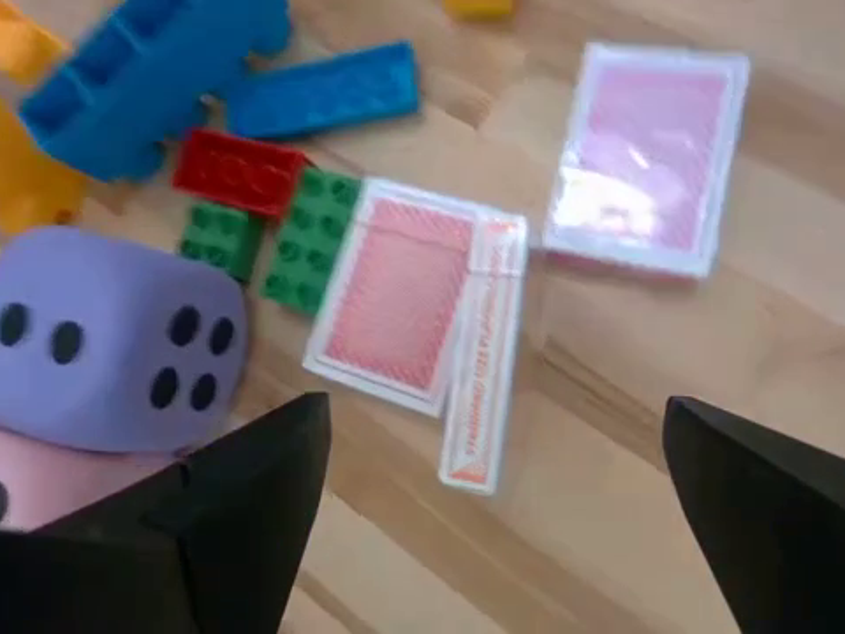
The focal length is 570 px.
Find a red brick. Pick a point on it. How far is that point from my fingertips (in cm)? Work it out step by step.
Where the fingertips would meet: pixel (501, 416), depth ≈ 10.9 cm
Red brick: pixel (240, 171), depth ≈ 27.2 cm
Ahead = object depth - fingertip depth = 27.2 - 10.9 = 16.3 cm
Right of the fingertips ≈ -10.9 cm
Down from the fingertips ≈ -8.9 cm
Total distance = √(ahead² + right² + down²) = √(16.3² + (-10.9)² + (-8.9)²) = 21.5 cm
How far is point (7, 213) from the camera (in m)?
0.282
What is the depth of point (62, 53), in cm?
29.7
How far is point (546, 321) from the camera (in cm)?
24.9
